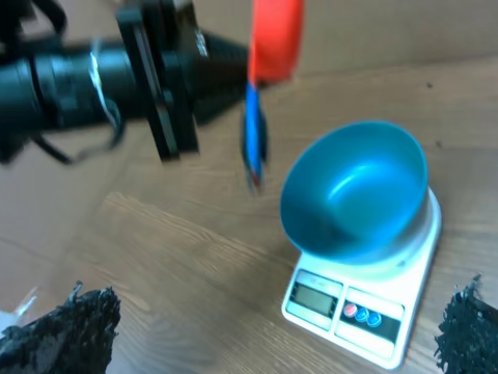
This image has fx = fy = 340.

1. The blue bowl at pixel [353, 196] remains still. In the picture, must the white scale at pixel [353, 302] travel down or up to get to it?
up
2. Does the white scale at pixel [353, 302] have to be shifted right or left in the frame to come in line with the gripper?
left
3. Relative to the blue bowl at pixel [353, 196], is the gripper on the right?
no
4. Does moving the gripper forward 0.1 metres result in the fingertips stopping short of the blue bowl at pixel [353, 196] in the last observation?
yes
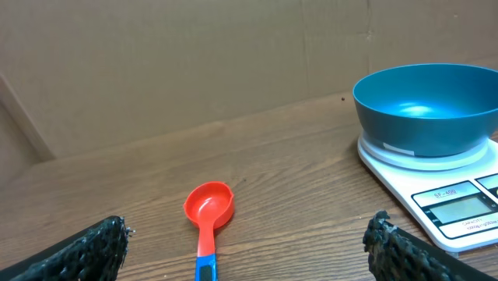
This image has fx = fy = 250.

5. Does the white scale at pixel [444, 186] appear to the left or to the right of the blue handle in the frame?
right
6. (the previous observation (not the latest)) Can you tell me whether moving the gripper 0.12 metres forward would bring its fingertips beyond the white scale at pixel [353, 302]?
no
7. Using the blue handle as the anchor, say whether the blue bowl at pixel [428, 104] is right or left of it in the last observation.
right
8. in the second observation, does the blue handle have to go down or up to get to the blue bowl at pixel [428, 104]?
up
